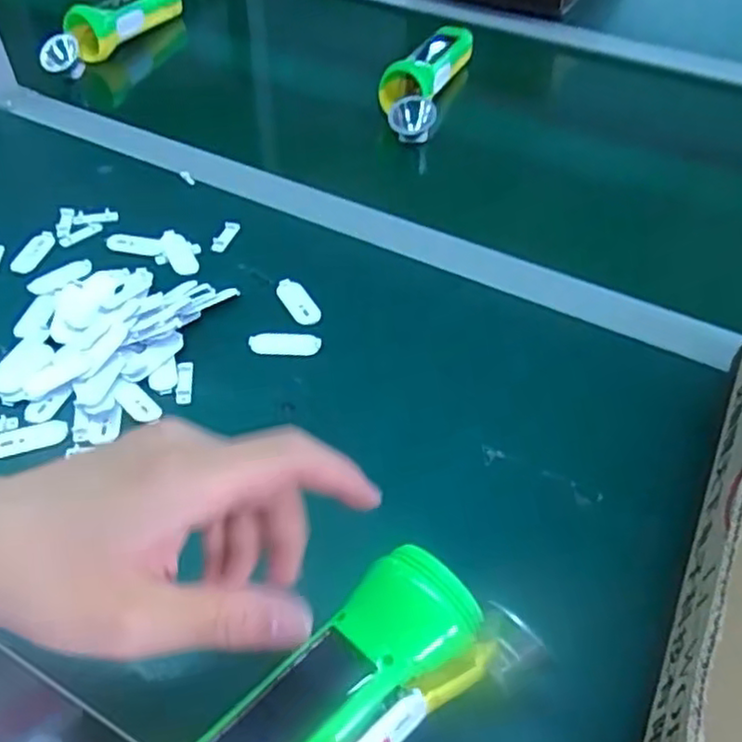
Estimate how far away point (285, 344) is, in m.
0.475
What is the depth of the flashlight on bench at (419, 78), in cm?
69.2
